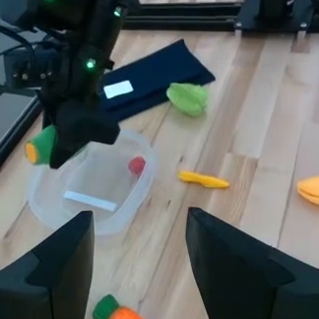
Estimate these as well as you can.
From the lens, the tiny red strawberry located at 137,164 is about 45.5 centimetres away.
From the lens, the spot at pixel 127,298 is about 37.2 centimetres away.
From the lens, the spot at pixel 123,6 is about 33.7 centimetres away.
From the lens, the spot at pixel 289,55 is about 59.1 centimetres away.
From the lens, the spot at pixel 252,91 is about 55.1 centimetres away.
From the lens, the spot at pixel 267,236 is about 39.9 centimetres away.
